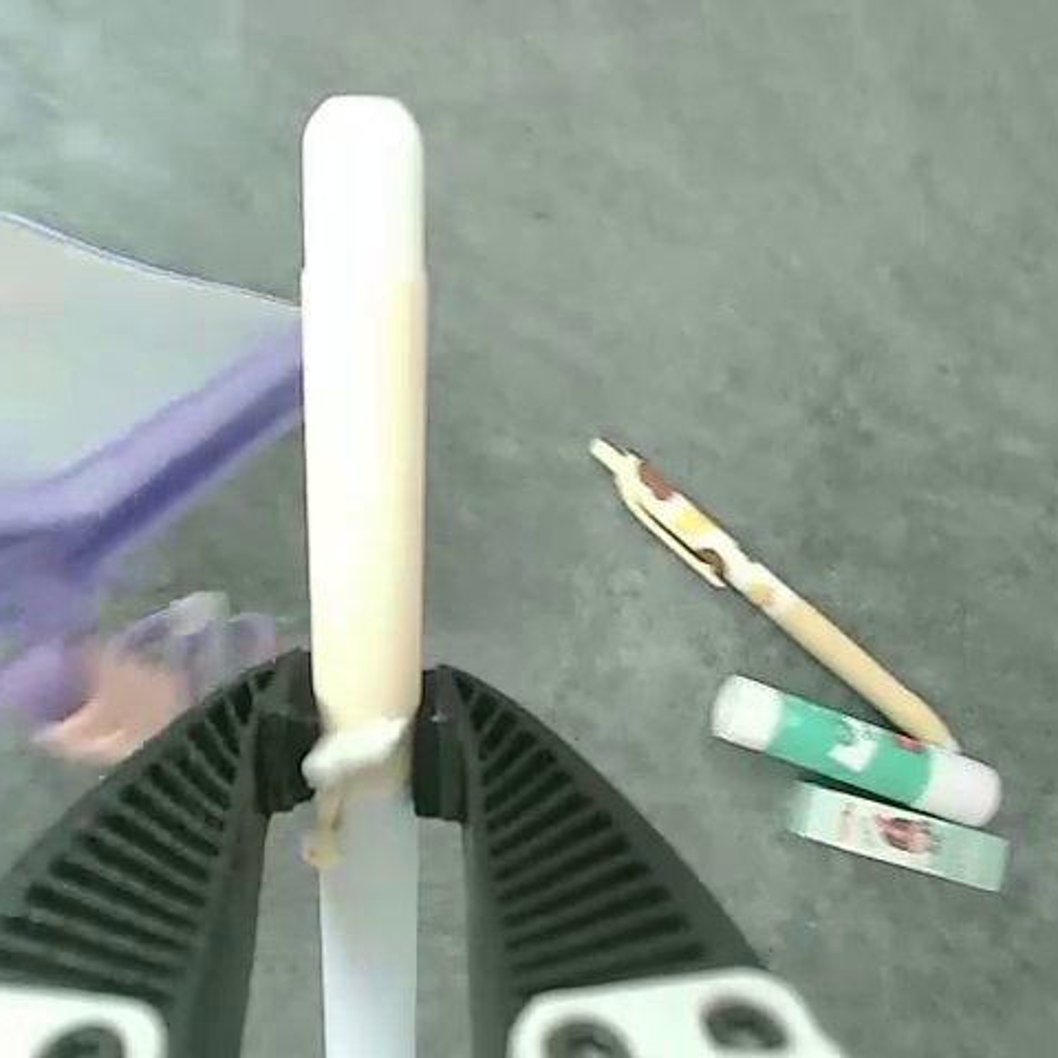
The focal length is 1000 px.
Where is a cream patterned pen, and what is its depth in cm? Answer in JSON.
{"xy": [673, 519], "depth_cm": 32.2}
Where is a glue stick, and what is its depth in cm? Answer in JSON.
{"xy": [761, 717], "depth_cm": 30.8}
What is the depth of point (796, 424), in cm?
33.1
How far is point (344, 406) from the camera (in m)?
0.111
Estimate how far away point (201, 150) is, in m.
0.346
